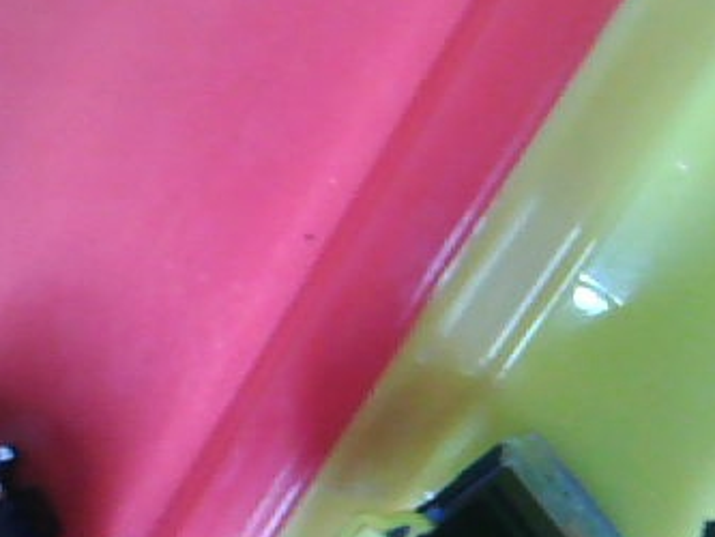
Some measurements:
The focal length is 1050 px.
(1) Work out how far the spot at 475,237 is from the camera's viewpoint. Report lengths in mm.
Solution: 147 millimeters
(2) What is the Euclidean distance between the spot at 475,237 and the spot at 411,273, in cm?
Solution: 1.0 centimeters
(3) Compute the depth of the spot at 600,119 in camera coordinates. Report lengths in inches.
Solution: 6.3 inches
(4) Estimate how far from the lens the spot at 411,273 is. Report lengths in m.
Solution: 0.147 meters
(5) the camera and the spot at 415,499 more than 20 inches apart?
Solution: Nope
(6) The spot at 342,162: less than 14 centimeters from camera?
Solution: Nope
